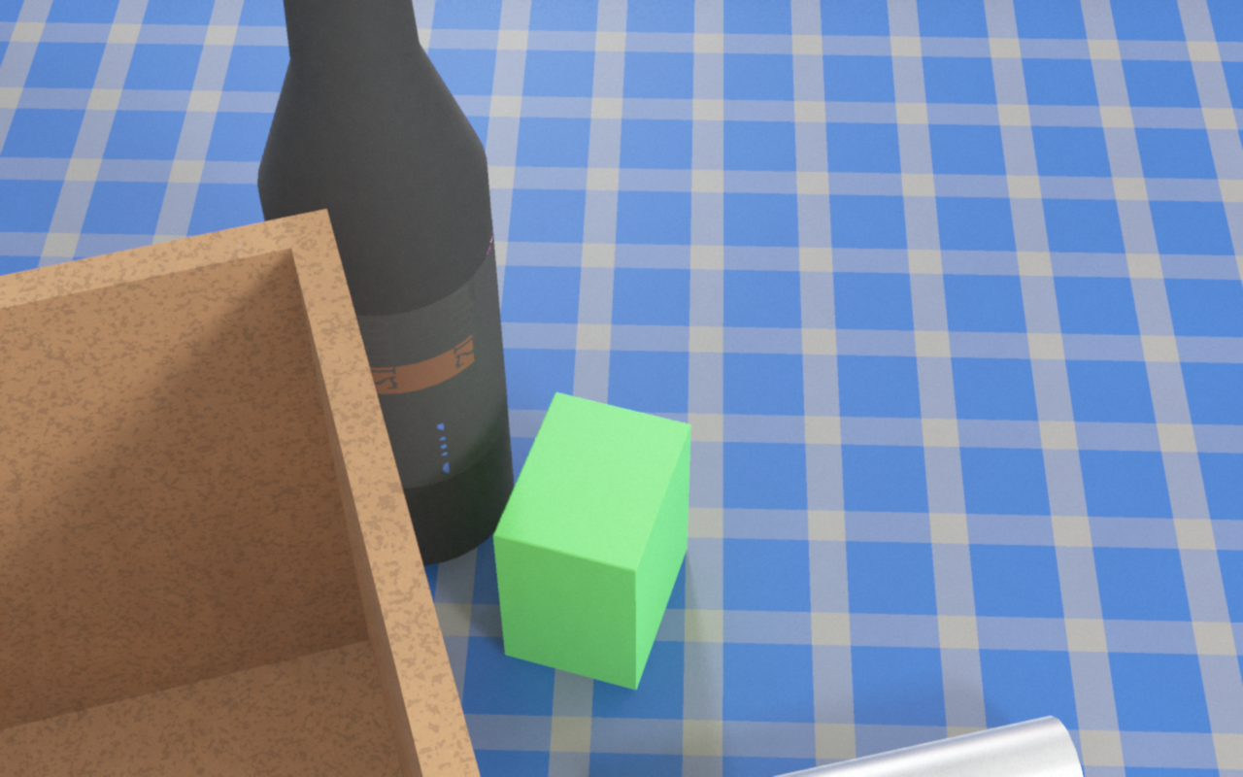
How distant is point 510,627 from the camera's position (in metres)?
0.56

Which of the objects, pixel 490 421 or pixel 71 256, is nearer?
pixel 490 421

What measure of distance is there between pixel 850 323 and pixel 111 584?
0.866 ft

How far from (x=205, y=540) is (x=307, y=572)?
3.5 centimetres

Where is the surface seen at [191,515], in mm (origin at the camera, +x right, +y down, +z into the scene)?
(-112, 33, 510)

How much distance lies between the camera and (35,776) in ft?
1.80

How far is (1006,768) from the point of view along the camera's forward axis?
522 millimetres

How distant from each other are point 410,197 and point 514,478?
0.504 ft

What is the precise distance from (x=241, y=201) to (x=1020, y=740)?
339mm

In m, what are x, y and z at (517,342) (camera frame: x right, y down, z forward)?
(-0.035, -0.015, 0.654)

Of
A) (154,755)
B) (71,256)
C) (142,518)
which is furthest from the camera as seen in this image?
(71,256)

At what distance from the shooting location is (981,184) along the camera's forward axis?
0.70m

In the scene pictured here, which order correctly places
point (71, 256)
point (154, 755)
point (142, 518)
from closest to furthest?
1. point (142, 518)
2. point (154, 755)
3. point (71, 256)

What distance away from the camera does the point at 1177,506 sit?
23.97 inches

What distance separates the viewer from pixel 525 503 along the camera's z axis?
0.54 meters

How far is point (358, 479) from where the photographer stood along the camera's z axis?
0.41 m

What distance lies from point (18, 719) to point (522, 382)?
0.19 meters

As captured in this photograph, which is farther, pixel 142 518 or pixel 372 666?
pixel 372 666

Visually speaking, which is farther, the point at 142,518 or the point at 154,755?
the point at 154,755

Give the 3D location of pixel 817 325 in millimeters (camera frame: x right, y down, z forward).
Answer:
(66, -21, 658)

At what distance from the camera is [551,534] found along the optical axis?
20.80 inches

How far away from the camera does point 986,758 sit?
0.52 meters

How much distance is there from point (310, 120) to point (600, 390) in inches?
7.51
